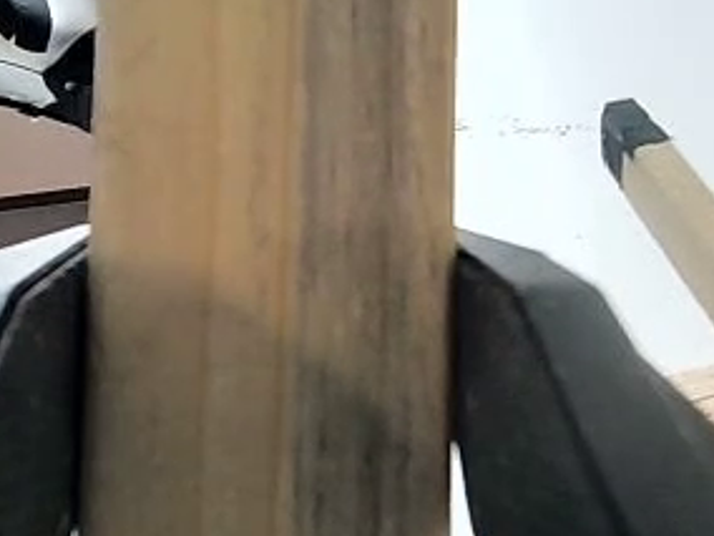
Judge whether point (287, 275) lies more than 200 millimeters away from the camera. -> no
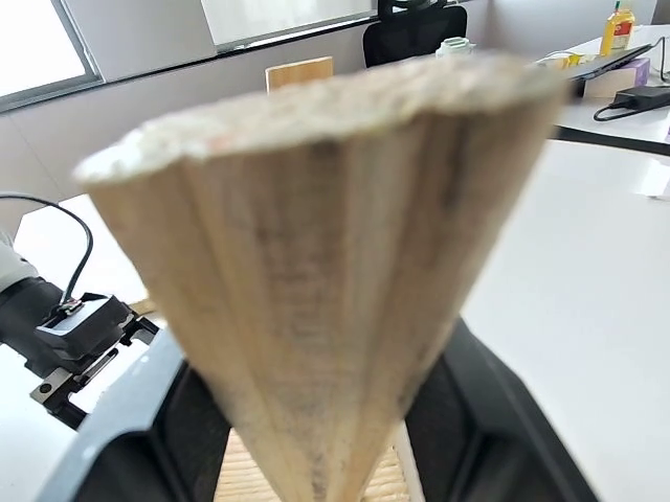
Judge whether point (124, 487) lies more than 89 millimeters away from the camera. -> no
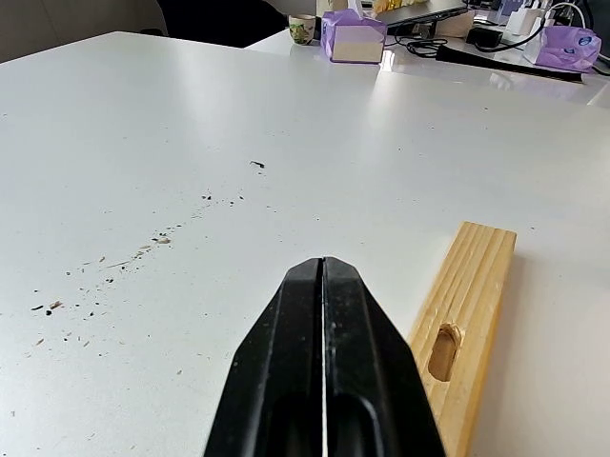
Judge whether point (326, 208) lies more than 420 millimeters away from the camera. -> no
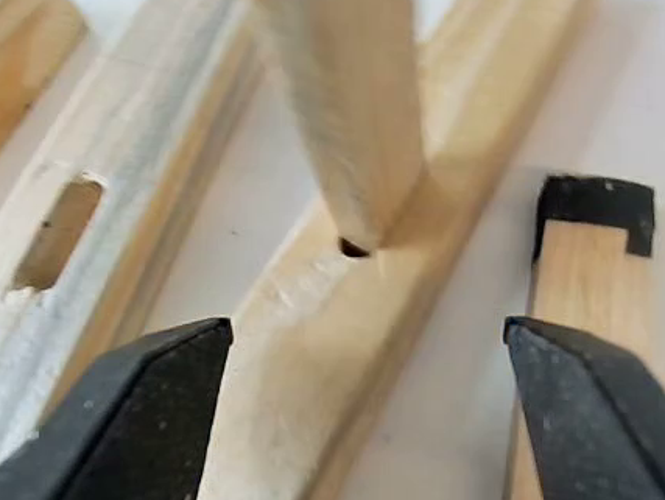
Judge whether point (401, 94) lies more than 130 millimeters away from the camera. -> no
